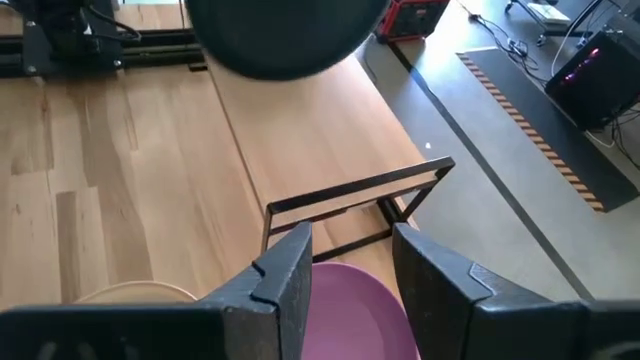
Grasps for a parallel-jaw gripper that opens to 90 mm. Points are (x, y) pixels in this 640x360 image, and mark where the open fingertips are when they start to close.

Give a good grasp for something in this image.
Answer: [[356, 178], [377, 208]]

